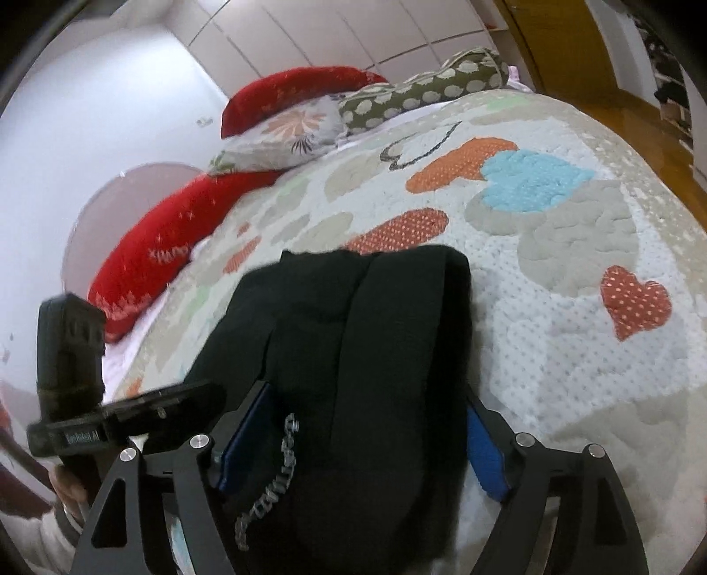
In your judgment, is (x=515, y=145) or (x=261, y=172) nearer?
(x=515, y=145)

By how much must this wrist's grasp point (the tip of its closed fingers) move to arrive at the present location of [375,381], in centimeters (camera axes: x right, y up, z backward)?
(0.6, 1.2, 3.2)

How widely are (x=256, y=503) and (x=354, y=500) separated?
46 millimetres

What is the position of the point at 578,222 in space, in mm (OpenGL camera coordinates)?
(134, 55, -116)

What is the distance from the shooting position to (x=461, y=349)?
103 millimetres

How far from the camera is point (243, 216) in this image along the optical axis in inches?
23.01

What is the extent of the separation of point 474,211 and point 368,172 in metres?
0.213

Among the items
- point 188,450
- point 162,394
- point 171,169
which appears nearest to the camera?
point 188,450

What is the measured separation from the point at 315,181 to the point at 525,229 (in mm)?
379

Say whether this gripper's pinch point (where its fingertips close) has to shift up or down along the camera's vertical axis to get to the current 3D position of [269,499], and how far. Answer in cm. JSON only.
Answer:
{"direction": "down", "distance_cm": 4.2}

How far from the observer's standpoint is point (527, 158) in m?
0.166

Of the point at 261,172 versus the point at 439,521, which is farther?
the point at 261,172

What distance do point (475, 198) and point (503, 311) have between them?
0.340 ft

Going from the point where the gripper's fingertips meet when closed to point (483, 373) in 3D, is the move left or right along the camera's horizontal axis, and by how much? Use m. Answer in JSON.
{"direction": "right", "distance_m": 0.054}

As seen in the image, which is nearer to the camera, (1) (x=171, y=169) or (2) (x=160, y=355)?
(2) (x=160, y=355)

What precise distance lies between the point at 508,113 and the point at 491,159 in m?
0.157

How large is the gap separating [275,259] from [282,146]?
483mm

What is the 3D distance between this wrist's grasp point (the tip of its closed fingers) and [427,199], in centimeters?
16.6

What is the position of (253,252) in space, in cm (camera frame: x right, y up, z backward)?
(-15.0, 9.1, -37.7)

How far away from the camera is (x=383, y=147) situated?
359 mm

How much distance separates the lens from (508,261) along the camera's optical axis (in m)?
0.132

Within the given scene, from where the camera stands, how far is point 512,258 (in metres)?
0.132

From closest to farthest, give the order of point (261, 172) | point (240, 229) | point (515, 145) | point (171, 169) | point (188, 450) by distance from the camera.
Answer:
point (188, 450) < point (515, 145) < point (240, 229) < point (261, 172) < point (171, 169)

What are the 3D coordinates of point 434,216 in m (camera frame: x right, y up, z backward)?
(0.059, 0.074, -0.190)

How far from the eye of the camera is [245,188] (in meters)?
0.701

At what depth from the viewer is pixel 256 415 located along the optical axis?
90 millimetres

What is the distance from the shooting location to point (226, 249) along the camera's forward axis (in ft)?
1.623
